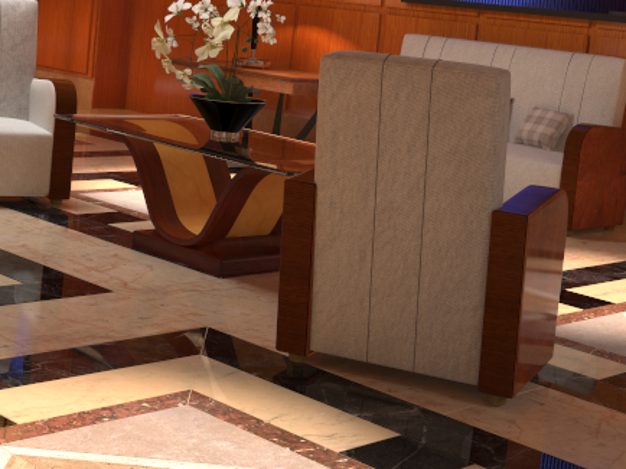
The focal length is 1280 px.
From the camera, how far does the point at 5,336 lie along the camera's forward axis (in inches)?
154

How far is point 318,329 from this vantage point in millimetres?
3859

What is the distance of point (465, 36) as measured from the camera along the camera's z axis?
25.9ft

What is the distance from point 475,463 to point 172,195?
8.13ft

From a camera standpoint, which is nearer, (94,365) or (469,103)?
(469,103)

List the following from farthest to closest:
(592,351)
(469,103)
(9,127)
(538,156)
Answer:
1. (538,156)
2. (9,127)
3. (592,351)
4. (469,103)

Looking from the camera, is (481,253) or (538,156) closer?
(481,253)

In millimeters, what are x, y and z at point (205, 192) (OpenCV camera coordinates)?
(-462, -182, 5513)

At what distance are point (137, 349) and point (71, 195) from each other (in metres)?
2.68

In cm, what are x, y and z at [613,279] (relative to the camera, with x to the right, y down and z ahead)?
(132, 19, 568)

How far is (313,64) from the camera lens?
8827 millimetres

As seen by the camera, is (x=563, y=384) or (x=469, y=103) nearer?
(x=469, y=103)

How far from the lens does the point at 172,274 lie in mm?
4937

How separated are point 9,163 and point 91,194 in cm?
70

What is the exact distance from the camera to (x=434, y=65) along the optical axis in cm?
351

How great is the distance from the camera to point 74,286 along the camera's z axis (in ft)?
15.1

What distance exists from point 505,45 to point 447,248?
4.05 m

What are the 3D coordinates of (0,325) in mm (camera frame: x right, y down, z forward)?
(-972, 279, 4031)

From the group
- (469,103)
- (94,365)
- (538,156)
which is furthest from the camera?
(538,156)

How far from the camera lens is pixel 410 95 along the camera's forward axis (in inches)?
139

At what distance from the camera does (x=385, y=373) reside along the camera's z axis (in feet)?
12.9

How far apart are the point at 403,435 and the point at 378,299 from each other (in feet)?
1.59

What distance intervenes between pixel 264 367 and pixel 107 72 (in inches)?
286
